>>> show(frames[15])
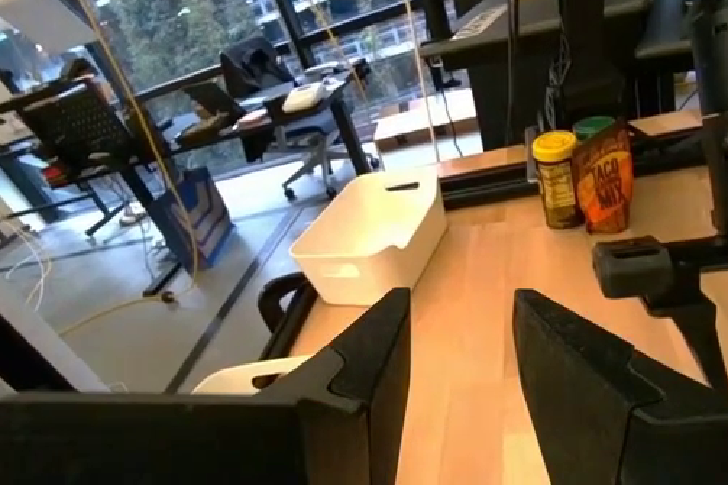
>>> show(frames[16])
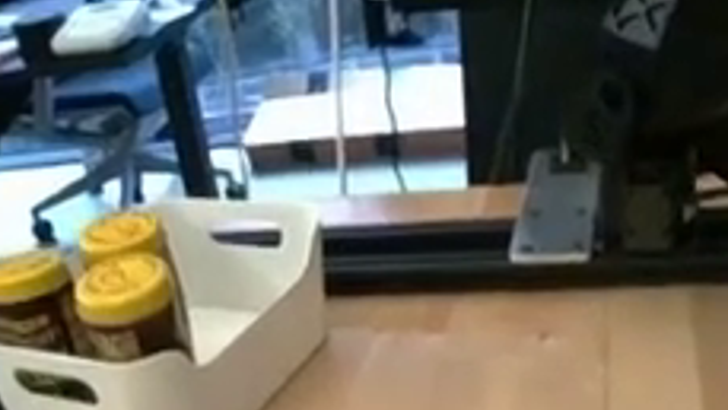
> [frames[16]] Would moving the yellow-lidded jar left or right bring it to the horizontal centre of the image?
right
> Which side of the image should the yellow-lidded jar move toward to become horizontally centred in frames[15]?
left
